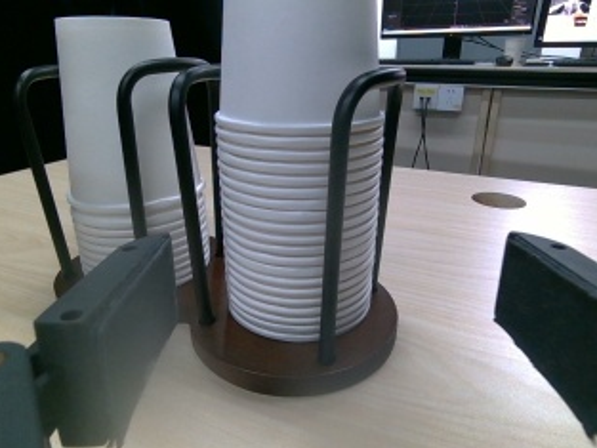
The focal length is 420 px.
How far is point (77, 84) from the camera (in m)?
0.194
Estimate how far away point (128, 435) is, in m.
0.158
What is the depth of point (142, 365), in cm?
8.4
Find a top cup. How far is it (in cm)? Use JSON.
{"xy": [300, 42], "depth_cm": 14.5}
